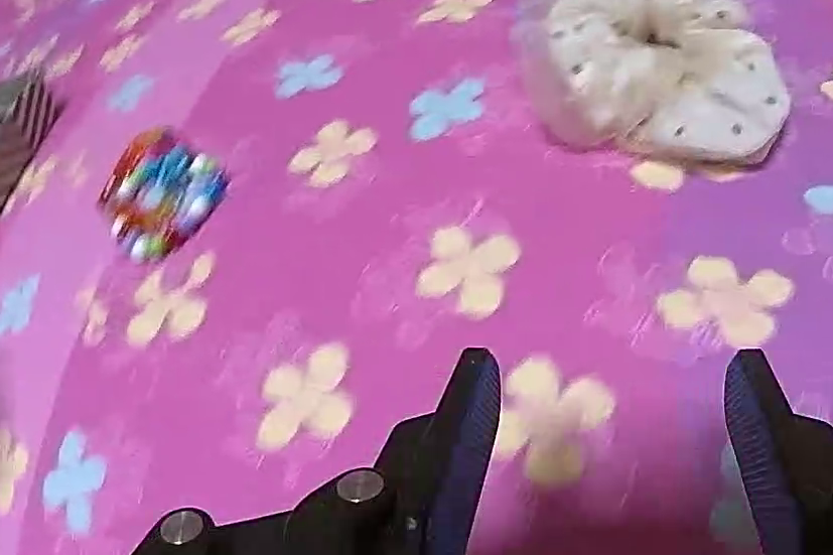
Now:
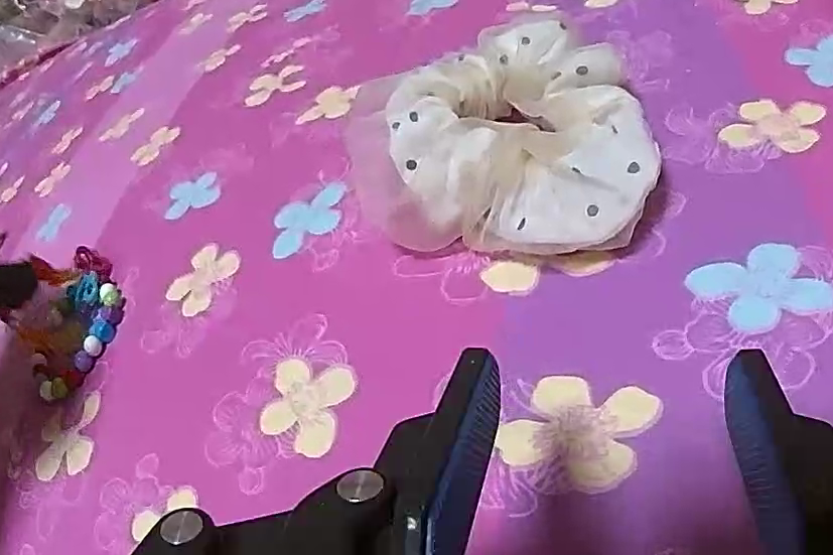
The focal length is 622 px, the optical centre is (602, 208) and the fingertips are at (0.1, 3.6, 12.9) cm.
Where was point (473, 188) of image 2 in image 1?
[634, 96]
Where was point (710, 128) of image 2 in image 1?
[813, 80]
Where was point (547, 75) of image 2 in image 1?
[687, 13]
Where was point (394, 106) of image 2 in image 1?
[557, 17]
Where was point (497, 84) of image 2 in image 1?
[644, 13]
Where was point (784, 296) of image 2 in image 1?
out of view
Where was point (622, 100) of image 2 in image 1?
[759, 44]
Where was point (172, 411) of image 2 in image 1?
[311, 271]
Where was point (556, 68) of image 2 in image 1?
[695, 9]
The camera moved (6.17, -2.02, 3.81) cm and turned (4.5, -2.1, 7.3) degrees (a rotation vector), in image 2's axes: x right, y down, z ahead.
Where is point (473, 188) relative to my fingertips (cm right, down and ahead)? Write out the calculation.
In image 1: (634, 96)
Lens distortion: small
Without the rotation = (634, 96) rotated by (-4.5, 2.1, -7.3) degrees = (645, 141)
Shift in x = 645 - 473 = 172 px
Pixels from centre = 645 - 602 = 43 px
Depth = (focal length * move right - pixels from centre * move ahead) / shift = (622 * 6.17 - 43 * 3.81) / 172 = (3837.74 - 163.83) / 172 = 3673.91 / 172 = 21.4 cm
Right of the camera = (x - centre x) * depth / focal length = (473 - 602) * 21.4 / 622 = -4.4 cm
Down from the camera = (y - centre y) * depth / focal length = (188 - 208) * 21.4 / 622 = -0.7 cm
From the fingertips = (right, down, depth) - fingertips = (-4.4, -0.7, 21.4) - (0.1, 3.6, 12.9) = (-4.5, -4.3, 8.5) cm
Between the fingers? no
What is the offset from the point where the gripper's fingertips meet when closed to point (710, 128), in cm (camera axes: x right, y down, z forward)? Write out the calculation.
In image 1: (813, 80)
Lens distortion: too large to triangulate
Depth by eye ≈ 24.8 cm
Right of the camera = (x - centre x) * depth / focal length = (710 - 602) * 24.8 / 622 = 4.3 cm
Down from the camera = (y - centre y) * depth / focal length = (128 - 208) * 24.8 / 622 = -3.2 cm
From the fingertips = (right, down, depth) - fingertips = (4.3, -3.2, 24.8) - (0.1, 3.6, 12.9) = (4.2, -6.8, 11.9) cm
Between the fingers? no
